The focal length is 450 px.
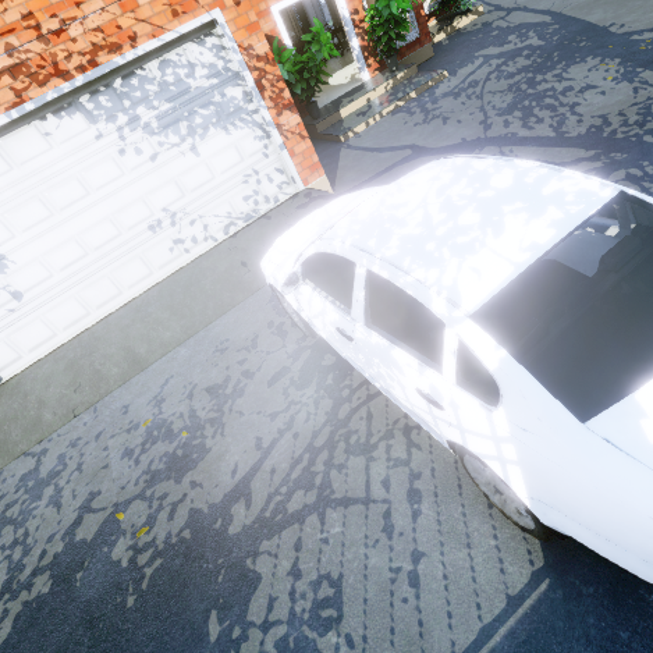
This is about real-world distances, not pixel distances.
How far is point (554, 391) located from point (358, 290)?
51.4 inches

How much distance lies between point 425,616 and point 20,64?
6394 mm

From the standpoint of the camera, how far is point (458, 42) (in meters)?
11.5

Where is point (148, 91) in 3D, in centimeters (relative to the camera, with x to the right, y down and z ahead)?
(-224, -299, 568)

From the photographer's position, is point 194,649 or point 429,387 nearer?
point 429,387

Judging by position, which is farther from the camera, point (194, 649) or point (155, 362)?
point (155, 362)

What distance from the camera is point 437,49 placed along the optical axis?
11.9m

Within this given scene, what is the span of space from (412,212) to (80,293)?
524cm

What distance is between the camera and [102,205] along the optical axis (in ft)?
19.5

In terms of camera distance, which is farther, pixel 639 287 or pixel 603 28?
pixel 603 28

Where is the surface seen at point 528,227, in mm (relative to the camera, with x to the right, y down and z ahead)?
(1060, -519, 2261)

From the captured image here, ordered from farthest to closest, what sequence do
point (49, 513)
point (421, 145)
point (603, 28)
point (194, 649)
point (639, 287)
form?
point (603, 28) → point (421, 145) → point (49, 513) → point (194, 649) → point (639, 287)

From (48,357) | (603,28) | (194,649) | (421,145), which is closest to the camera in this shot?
(194,649)

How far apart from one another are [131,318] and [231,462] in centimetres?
323

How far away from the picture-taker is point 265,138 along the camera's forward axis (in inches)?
259

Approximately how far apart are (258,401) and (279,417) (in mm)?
363

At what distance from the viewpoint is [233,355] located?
5.06 metres

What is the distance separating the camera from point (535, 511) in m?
2.03

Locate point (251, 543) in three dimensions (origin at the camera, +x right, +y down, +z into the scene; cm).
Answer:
(-52, 154, 325)

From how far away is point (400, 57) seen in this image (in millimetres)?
11049

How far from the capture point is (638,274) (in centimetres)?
220

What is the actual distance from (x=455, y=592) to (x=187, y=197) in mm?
5795

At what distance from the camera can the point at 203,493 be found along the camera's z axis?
377 cm
